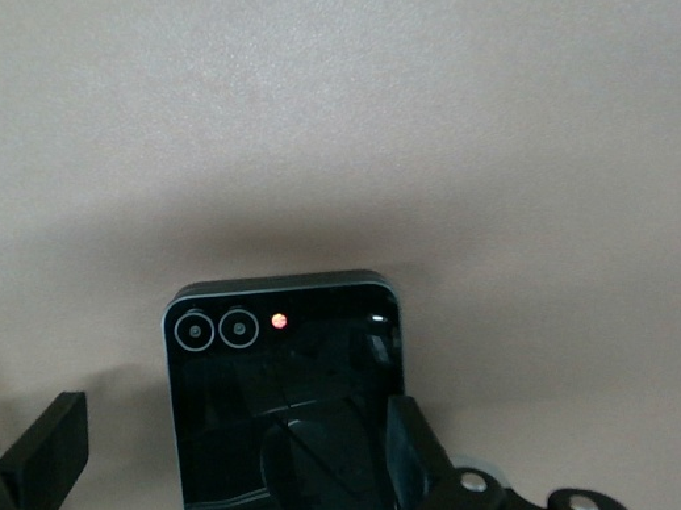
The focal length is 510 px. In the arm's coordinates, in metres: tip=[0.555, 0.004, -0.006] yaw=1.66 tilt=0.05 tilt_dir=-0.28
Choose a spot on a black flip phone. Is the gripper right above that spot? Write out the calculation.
Black flip phone: pixel (287, 406)
Where the gripper would land: (239, 406)
Error right in the image ≈ 0.016 m
Error up in the image ≈ 0.006 m
Image right, in the arm's axes = (cos(yaw), sin(yaw)) = (cos(1.66), sin(1.66)) = (-0.089, 0.996)
Image up, in the arm's axes = (-sin(yaw), cos(yaw)) = (-0.996, -0.089)
Move = error right × image right + error up × image up = 0.016 × (-0.089, 0.996) + 0.006 × (-0.996, -0.089) = (-0.007, 0.015) m
Goal = tip + move = (0.555, 0.004) + (-0.007, 0.015) = (0.548, 0.019) m
Distance to move = √((-0.007)² + 0.015²) = 0.017 m
Lined up (within 0.02 m)? 0.017 < 0.02, so yes
